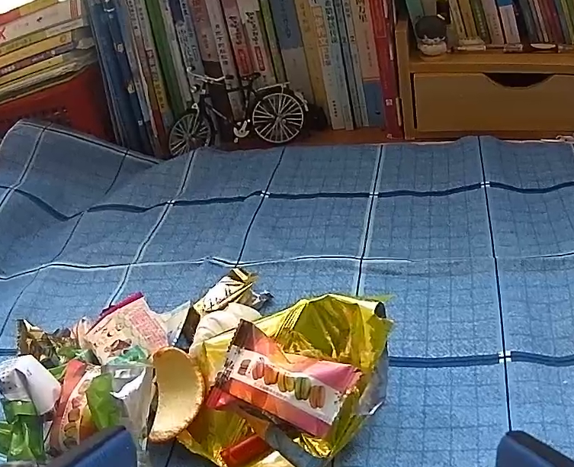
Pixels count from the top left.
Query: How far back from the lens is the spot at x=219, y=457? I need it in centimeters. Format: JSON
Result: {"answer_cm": 33.2}
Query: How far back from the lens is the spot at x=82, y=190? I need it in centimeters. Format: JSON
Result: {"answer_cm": 65.9}
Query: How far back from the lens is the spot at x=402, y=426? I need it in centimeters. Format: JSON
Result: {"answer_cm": 33.8}
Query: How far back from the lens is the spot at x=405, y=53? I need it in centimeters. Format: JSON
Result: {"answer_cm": 59.1}
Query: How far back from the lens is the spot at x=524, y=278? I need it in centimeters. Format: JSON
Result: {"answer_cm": 41.5}
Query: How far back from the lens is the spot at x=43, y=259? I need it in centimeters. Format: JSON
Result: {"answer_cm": 57.6}
